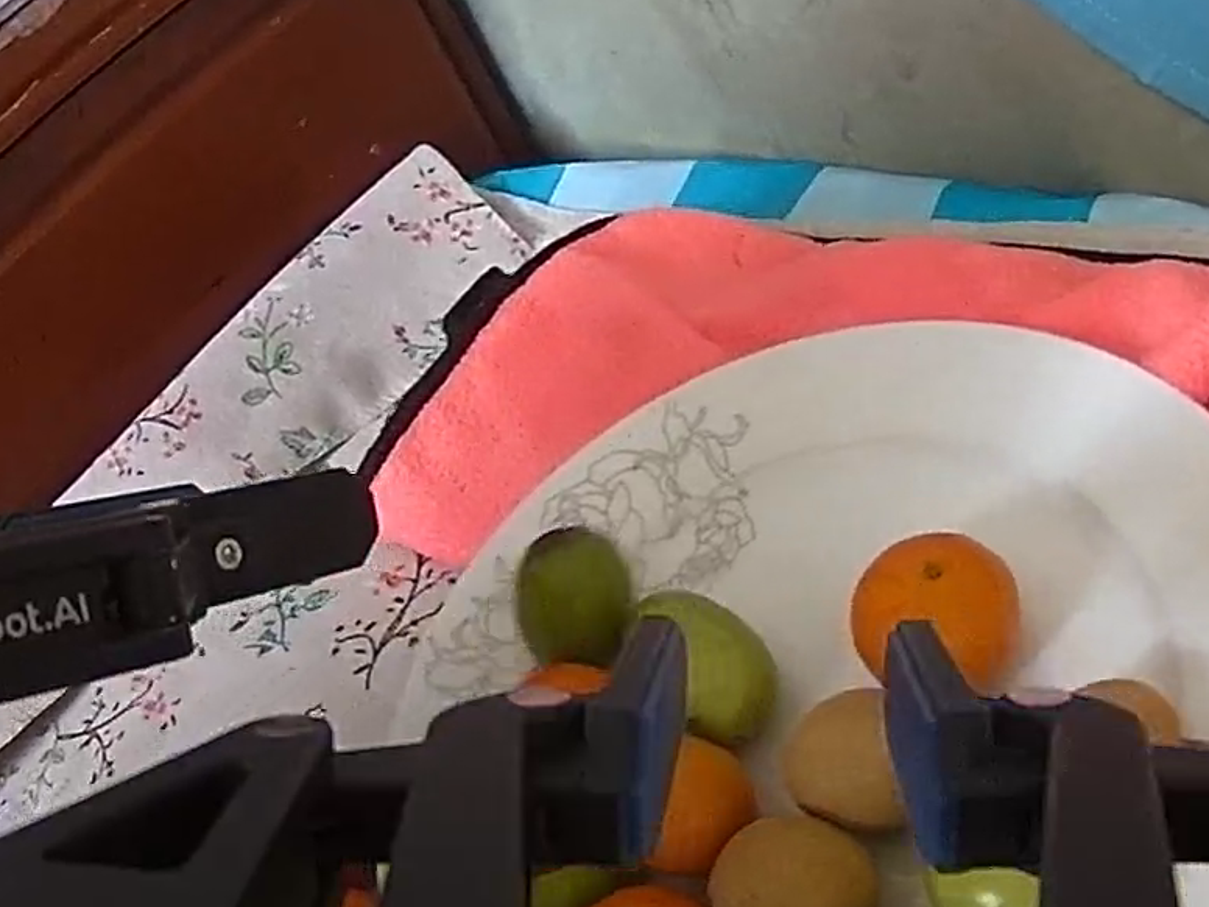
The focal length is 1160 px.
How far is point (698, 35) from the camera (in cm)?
41.1
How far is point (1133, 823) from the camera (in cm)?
7.5
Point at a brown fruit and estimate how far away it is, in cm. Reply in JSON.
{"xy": [792, 882], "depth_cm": 18.5}
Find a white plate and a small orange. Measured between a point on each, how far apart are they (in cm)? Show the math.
White plate: at (1156, 552), depth ~ 22.2 cm
Small orange: at (948, 580), depth ~ 21.1 cm
Offset across the image ~ 4.5 cm
Depth offset = 22.2 - 21.1 = 1.1 cm
Total distance = sqrt(offset across the image**2 + depth offset**2) = sqrt(4.5**2 + 1.1**2) = 4.6 cm
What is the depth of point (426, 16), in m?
0.462
